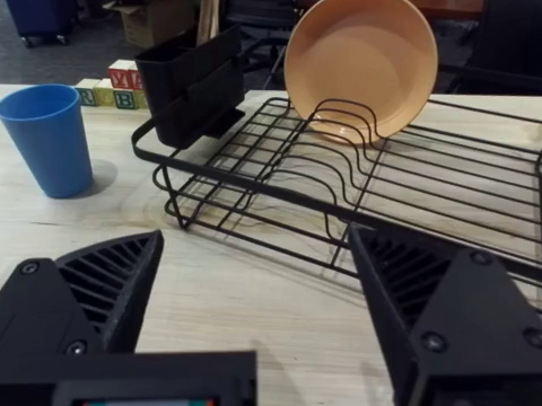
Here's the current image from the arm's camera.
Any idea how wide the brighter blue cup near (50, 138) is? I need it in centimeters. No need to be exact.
7
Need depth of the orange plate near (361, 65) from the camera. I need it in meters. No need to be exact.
0.50
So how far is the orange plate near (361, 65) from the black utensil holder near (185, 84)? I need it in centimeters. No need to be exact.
22
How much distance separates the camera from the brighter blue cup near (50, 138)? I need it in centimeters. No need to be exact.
39
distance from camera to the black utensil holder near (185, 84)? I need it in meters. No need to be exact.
0.42
